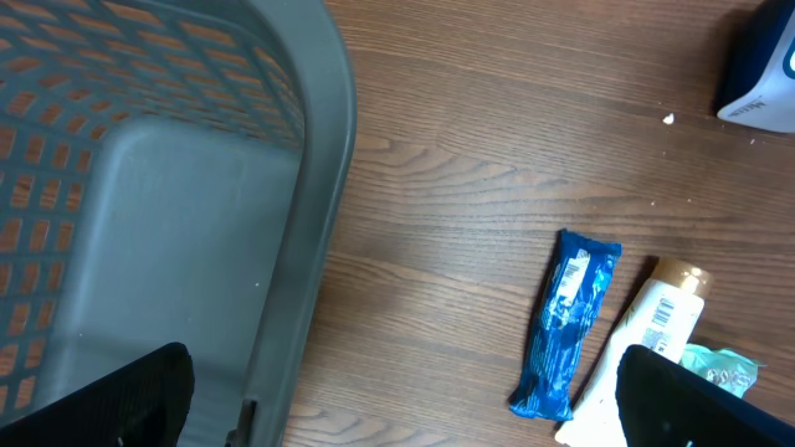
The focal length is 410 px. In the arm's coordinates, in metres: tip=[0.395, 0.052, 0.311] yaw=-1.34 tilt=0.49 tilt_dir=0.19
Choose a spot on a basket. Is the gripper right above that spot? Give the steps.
Basket: pixel (178, 99)
Going straight down, the gripper lands at: (391, 268)
Offset right in the image ~ -0.174 m
Offset up in the image ~ 0.142 m
Image right, in the arm's axes = (cos(yaw), sin(yaw)) = (cos(-1.34), sin(-1.34)) = (0.229, -0.973)
Image up, in the arm's axes = (-sin(yaw), cos(yaw)) = (0.973, 0.229)
Move = offset right * image right + offset up * image up = -0.174 * (0.229, -0.973) + 0.142 * (0.973, 0.229) = (0.098, 0.202) m
New position = tip + move = (0.395, 0.052) + (0.098, 0.202) = (0.493, 0.254) m
Distance to move = sqrt(0.098**2 + 0.202**2) = 0.225 m
Lined up (within 0.02 m)? 0.225 >= 0.02, so no
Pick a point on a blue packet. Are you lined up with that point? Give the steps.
Blue packet: pixel (578, 283)
Going straight down, the gripper lands at: (391, 268)
Offset right in the image ~ 0.177 m
Offset up in the image ~ -0.012 m
Image right, in the arm's axes = (cos(yaw), sin(yaw)) = (cos(-1.34), sin(-1.34)) = (0.229, -0.973)
Image up, in the arm's axes = (-sin(yaw), cos(yaw)) = (0.973, 0.229)
Move = offset right * image right + offset up * image up = 0.177 * (0.229, -0.973) + (-0.012) * (0.973, 0.229) = (0.029, -0.175) m
New position = tip + move = (0.395, 0.052) + (0.029, -0.175) = (0.424, -0.123) m
Distance to move = sqrt(0.029**2 + (-0.175)**2) = 0.177 m
Lined up (within 0.02 m)? 0.177 >= 0.02, so no
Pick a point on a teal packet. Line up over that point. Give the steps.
Teal packet: pixel (722, 366)
Going straight down, the gripper lands at: (391, 268)
Offset right in the image ~ 0.313 m
Offset up in the image ~ -0.089 m
Image right, in the arm's axes = (cos(yaw), sin(yaw)) = (cos(-1.34), sin(-1.34)) = (0.229, -0.973)
Image up, in the arm's axes = (-sin(yaw), cos(yaw)) = (0.973, 0.229)
Move = offset right * image right + offset up * image up = 0.313 * (0.229, -0.973) + (-0.089) * (0.973, 0.229) = (-0.015, -0.325) m
New position = tip + move = (0.395, 0.052) + (-0.015, -0.325) = (0.380, -0.273) m
Distance to move = sqrt((-0.015)**2 + (-0.325)**2) = 0.325 m
Lined up before moving (within 0.02 m)? 0.325 >= 0.02, so no
